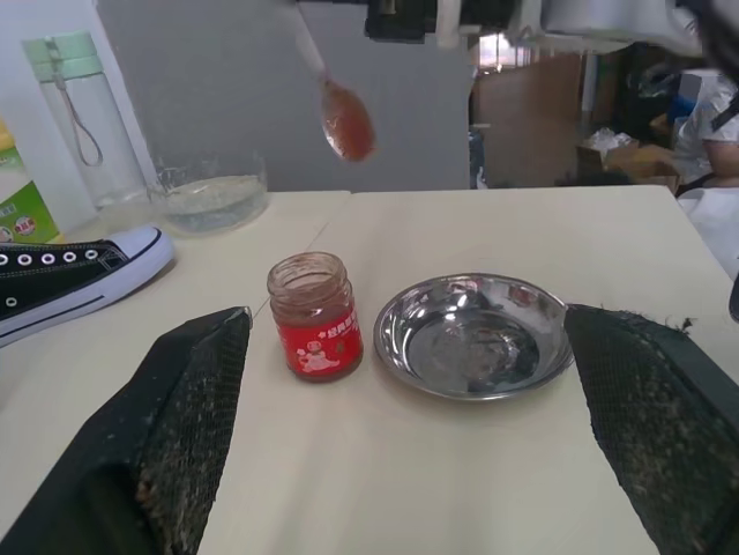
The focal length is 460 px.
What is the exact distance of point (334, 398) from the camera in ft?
1.025

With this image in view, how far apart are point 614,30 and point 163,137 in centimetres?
78.3

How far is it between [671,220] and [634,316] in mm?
483

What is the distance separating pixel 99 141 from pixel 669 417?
2.079 ft

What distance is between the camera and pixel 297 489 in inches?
10.08

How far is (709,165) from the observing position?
1.074 metres

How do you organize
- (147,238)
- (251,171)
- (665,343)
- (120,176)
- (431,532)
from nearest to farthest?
(665,343), (431,532), (147,238), (120,176), (251,171)

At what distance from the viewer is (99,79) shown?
535mm

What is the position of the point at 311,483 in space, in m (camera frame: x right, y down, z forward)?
(-0.032, 0.113, 0.258)

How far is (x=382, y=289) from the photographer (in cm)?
42.1

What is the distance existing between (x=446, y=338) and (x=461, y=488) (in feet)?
0.394

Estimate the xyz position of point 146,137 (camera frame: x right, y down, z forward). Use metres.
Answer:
(-0.393, -0.261, 0.804)

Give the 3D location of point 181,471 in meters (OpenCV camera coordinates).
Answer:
(-0.027, 0.027, 0.065)

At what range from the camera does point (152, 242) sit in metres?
0.493

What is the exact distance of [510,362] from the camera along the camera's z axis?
0.313 meters

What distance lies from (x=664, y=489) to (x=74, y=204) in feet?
2.516

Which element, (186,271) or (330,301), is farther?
(186,271)

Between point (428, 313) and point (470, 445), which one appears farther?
point (428, 313)

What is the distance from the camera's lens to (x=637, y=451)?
0.246ft

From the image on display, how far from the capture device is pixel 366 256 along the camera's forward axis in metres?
0.486

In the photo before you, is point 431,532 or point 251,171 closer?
point 431,532

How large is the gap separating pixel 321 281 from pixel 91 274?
287 millimetres

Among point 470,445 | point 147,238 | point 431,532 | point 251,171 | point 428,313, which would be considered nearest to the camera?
point 431,532
